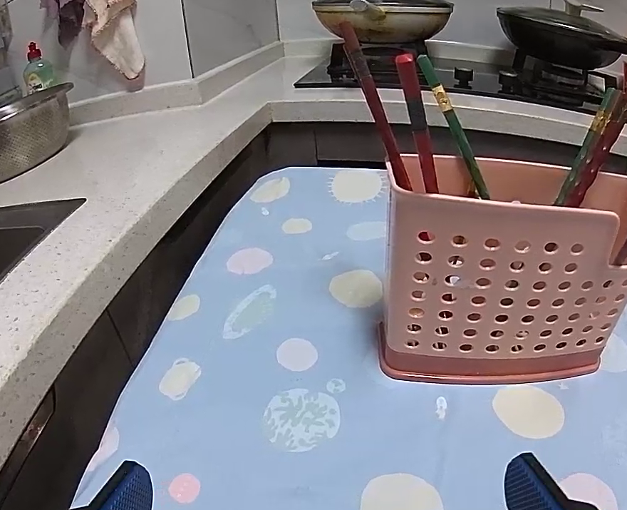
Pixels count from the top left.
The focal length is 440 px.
the metal colander near (11, 136) depth (from camera)	23.1 in
the pink perforated utensil holder near (508, 282) depth (from camera)	9.8 in
the point at (380, 357) depth (from camera)	12.5 in
the blue patterned tablecloth near (323, 439) depth (from camera)	10.3 in
